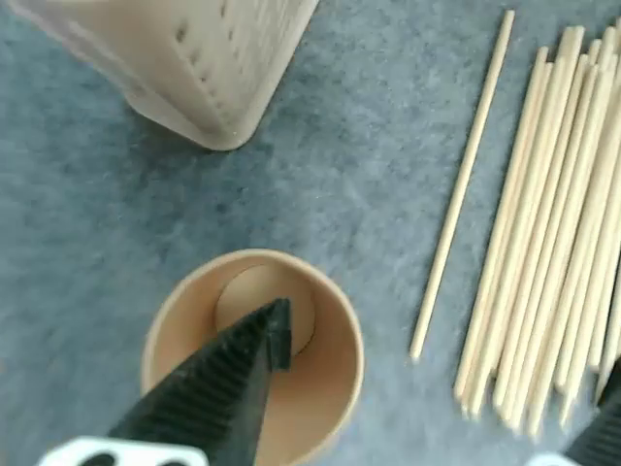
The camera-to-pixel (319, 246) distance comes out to 24.5 cm.
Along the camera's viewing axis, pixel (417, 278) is 24.5 cm out.
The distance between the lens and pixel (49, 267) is 23.9 cm.
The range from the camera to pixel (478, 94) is 25.5 cm.
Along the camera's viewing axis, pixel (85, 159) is 24.6 cm out.
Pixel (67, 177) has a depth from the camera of 24.5 cm.
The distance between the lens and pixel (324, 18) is 25.6 cm.
